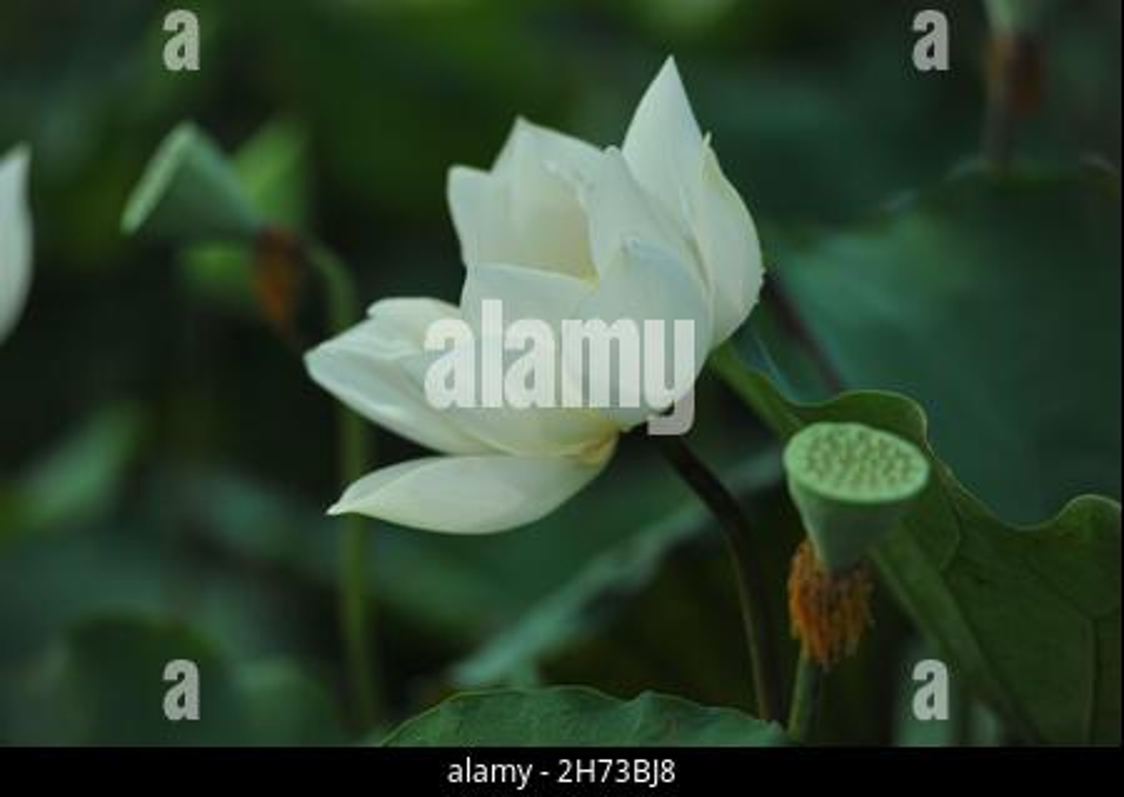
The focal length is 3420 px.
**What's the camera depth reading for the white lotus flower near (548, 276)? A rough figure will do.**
1.2 meters

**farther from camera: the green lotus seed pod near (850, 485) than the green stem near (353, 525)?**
nope

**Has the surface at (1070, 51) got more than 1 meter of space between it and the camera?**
yep

